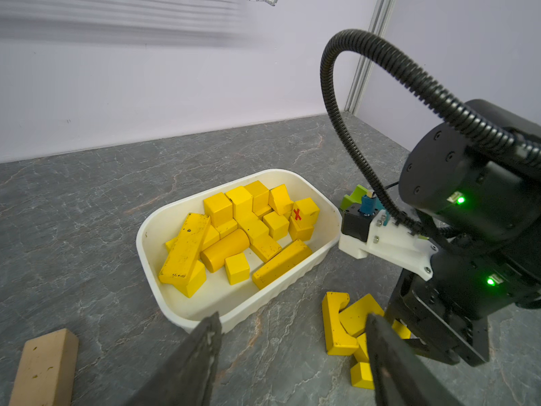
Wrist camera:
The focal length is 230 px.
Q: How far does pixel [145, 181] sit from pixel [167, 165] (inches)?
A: 2.2 in.
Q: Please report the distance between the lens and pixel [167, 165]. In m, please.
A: 0.468 m.
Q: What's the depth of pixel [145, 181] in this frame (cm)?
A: 42.9 cm.
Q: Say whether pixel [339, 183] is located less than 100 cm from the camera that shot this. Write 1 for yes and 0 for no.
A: 1
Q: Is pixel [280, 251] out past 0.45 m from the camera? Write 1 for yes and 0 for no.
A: 0
